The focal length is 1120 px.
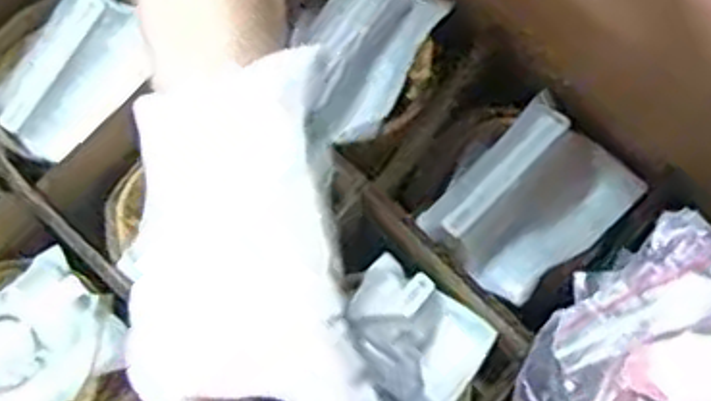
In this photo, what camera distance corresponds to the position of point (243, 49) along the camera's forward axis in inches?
11.68

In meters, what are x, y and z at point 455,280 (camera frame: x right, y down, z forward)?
(0.047, 0.038, 0.527)

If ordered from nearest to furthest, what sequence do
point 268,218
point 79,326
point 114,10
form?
point 268,218 → point 79,326 → point 114,10

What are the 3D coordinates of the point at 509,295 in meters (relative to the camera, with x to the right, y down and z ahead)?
(0.072, 0.045, 0.522)

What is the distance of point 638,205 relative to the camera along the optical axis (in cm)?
53.5

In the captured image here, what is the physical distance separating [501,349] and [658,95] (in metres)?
0.134

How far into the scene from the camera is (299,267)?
31.0 cm

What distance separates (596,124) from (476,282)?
0.099 metres

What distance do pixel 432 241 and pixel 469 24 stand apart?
112 mm

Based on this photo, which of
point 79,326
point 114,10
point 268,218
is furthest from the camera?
point 114,10

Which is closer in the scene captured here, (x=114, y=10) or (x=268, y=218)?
(x=268, y=218)

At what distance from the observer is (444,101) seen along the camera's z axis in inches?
21.87

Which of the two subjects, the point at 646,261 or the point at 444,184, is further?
the point at 444,184

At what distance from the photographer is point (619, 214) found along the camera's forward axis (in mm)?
534

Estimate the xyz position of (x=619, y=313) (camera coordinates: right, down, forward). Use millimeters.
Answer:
(75, 32, 319)

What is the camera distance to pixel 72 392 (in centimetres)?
50.8

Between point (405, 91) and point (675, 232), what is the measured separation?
26.1cm

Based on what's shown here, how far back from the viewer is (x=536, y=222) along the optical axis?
1.767 feet

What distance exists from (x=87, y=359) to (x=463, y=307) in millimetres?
174

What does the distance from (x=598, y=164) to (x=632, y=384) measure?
23.6 centimetres

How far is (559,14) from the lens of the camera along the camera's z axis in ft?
1.638

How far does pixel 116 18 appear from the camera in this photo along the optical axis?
58.0 centimetres
